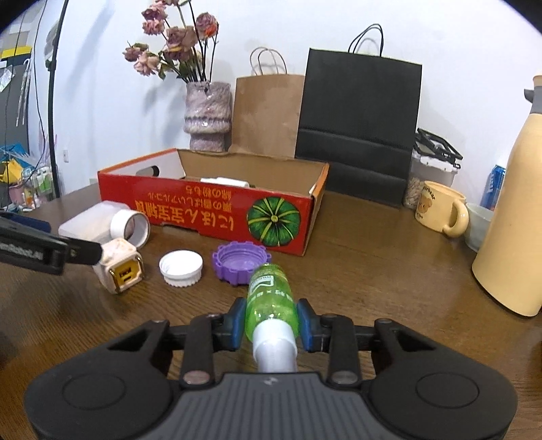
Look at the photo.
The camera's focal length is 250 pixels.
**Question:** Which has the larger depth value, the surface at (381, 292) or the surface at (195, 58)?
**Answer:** The surface at (195, 58) is further away.

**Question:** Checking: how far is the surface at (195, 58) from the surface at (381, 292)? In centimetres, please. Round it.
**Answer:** Roughly 70 cm.

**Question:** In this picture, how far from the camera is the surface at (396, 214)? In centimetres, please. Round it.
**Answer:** I'd say 46 cm.

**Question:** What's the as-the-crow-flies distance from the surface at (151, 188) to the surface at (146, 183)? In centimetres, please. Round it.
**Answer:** The distance is about 1 cm.

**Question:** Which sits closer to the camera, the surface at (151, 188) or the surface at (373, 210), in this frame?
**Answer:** Going with the surface at (151, 188).

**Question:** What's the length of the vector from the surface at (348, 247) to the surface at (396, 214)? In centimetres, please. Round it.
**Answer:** The distance is about 21 cm.

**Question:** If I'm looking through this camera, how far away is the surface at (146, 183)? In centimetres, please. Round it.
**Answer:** Approximately 29 cm.

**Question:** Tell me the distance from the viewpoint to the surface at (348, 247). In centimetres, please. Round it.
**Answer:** The surface at (348, 247) sits about 32 cm away.

